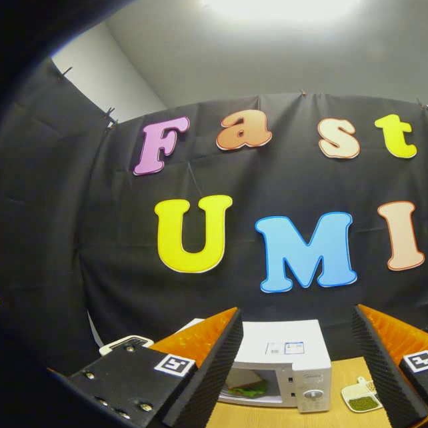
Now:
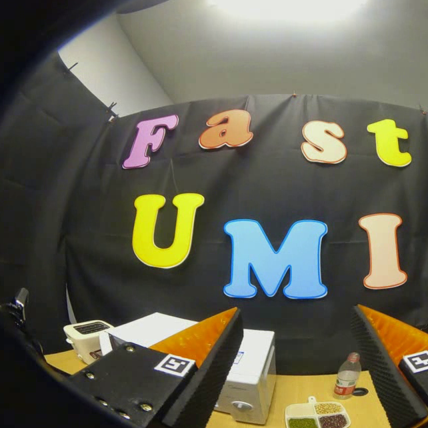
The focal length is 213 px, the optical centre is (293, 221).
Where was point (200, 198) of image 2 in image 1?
[228, 199]
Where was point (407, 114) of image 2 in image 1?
[408, 108]
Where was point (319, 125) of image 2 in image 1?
[332, 122]
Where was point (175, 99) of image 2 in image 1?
[170, 102]
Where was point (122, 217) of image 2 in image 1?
[142, 225]
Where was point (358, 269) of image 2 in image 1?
[381, 254]
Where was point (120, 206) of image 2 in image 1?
[137, 214]
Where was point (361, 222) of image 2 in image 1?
[380, 210]
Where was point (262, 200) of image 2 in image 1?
[288, 196]
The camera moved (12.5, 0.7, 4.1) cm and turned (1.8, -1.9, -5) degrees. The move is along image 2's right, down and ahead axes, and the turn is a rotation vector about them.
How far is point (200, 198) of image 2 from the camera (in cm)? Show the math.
Match in image 1: (228, 199)
Lens distortion: too large to triangulate
Estimated depth ≈ 69.9 cm
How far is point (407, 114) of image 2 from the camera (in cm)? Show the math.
Match in image 1: (408, 108)
Lens distortion: too large to triangulate
Estimated depth ≈ 82.1 cm
